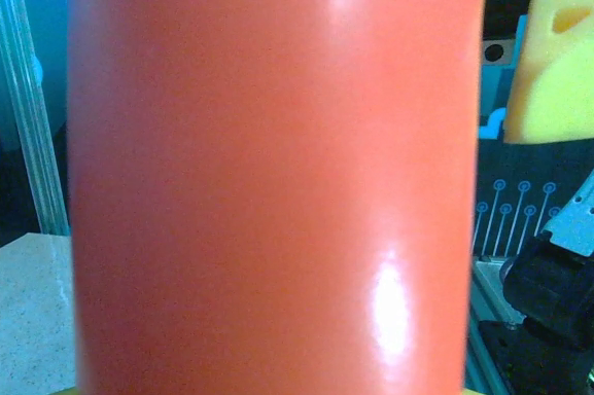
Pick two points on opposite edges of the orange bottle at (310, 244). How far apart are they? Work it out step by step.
Actual span ≈ 4.9 cm
Edges: (74, 244), (468, 244)
Apparent span = 468 - 74 = 394 px
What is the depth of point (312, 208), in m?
0.042
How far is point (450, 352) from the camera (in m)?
0.050
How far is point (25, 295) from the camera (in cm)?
55.3
